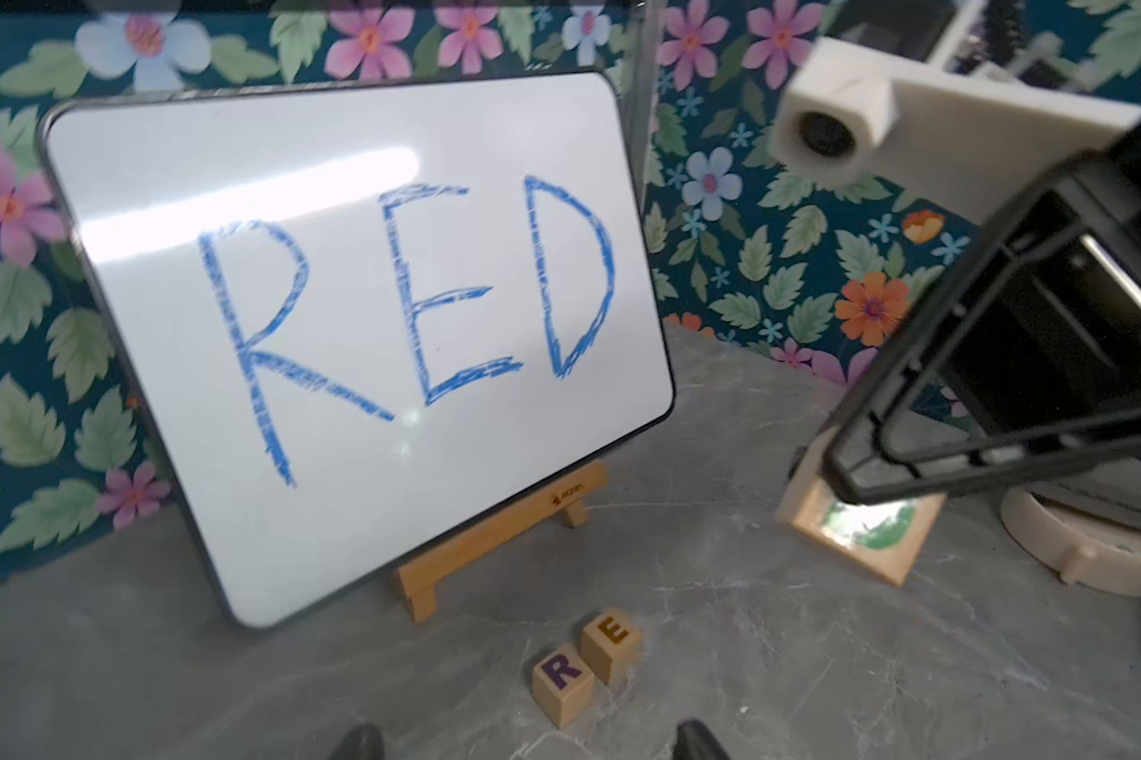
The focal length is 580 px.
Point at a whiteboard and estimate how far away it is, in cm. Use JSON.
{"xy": [366, 260], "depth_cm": 39.3}
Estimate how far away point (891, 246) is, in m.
0.66
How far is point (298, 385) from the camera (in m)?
0.37
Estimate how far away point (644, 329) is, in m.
0.56
